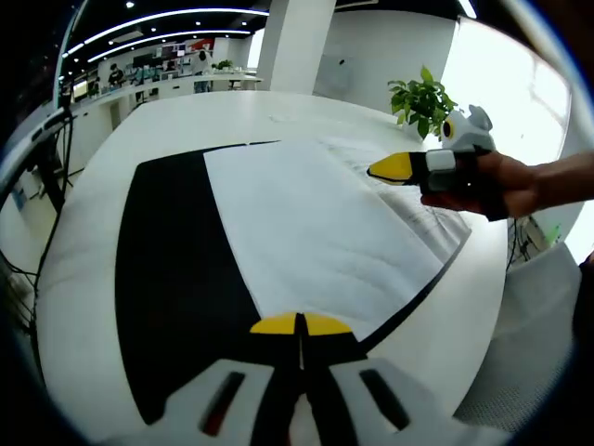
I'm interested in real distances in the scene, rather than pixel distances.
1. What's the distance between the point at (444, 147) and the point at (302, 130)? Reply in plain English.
Somewhere around 296 mm.
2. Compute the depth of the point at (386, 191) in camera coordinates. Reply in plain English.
Roughly 255 mm.
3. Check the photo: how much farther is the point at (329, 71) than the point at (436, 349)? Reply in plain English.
Depth difference is 2549 mm.
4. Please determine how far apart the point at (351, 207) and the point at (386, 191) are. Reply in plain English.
Best guess: 81 mm.
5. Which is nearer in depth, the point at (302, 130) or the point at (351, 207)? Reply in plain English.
Going with the point at (351, 207).
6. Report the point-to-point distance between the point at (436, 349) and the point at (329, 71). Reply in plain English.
Somewhere around 3802 mm.
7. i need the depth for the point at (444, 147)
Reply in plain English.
Maybe 204 mm.
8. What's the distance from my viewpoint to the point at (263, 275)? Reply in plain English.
Somewhere near 140 mm.
